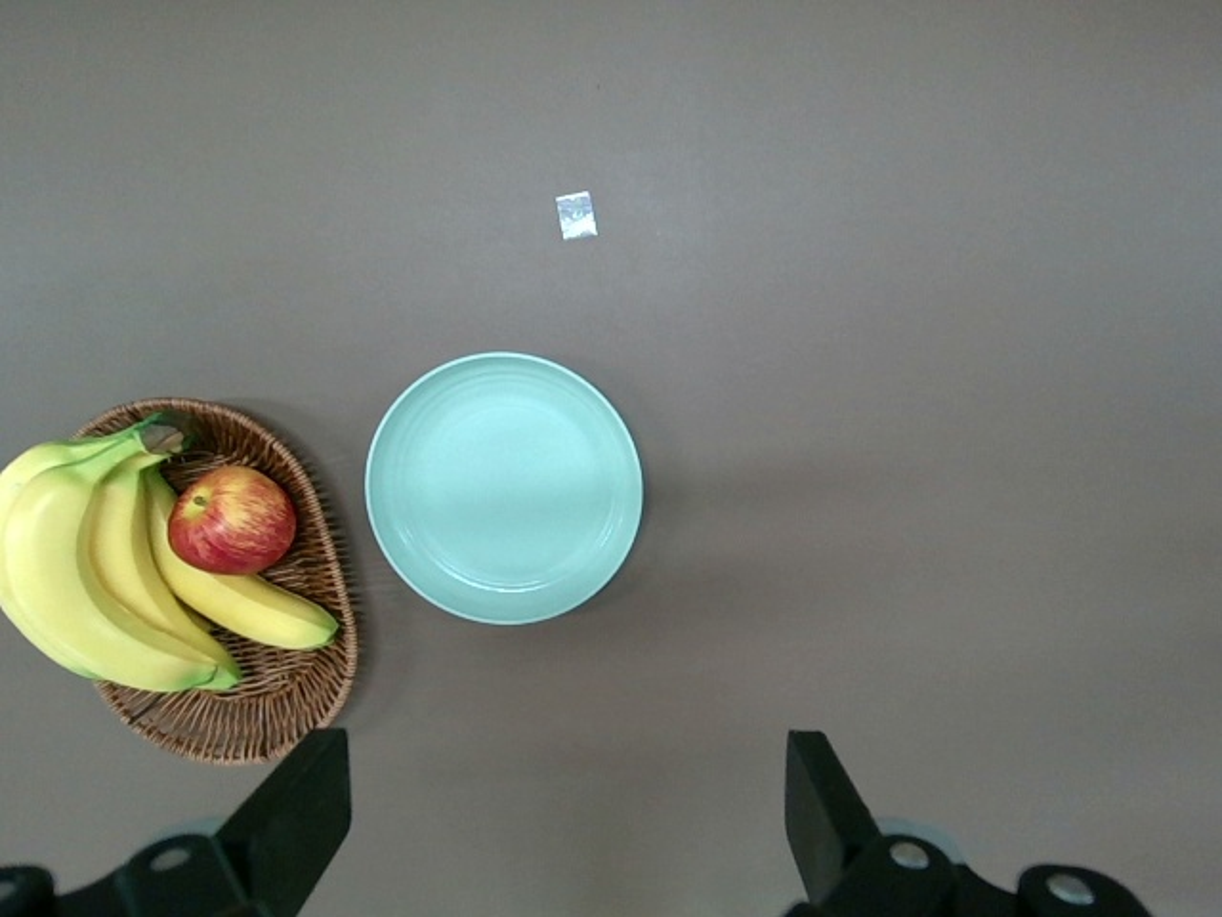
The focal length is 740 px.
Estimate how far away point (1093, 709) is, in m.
0.578
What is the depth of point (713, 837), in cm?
60.1
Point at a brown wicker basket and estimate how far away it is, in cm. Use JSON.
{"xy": [287, 694], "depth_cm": 56.7}
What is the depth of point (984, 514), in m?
0.551
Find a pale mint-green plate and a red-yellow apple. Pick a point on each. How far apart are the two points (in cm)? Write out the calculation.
Pale mint-green plate: at (505, 488), depth ≈ 54.6 cm
Red-yellow apple: at (231, 520), depth ≈ 47.8 cm
Gap in the image plane ≈ 16.9 cm
Depth gap = 54.6 − 47.8 = 6.8 cm
Straight-line distance = √(gap in the image plane² + depth gap²) = √(16.9² + 6.8²) = 18.2 cm
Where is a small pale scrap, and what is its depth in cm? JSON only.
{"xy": [577, 214], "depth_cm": 51.6}
